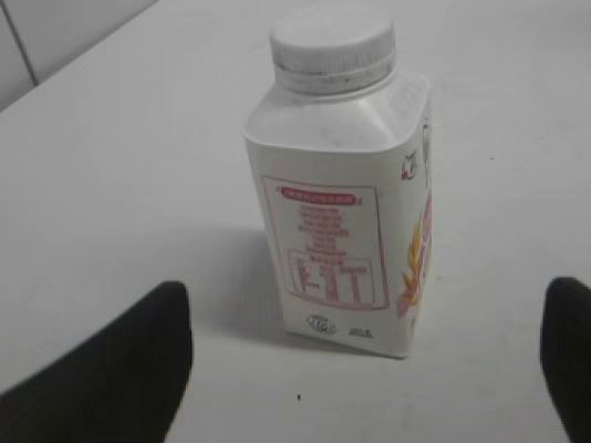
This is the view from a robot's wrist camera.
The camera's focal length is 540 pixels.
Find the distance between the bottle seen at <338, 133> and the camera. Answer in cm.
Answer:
17.0 centimetres.
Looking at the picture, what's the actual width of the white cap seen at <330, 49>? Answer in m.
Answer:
0.039 metres.
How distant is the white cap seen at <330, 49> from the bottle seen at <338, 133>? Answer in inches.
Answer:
1.0 inches.
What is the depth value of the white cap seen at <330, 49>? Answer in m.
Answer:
0.164 metres.
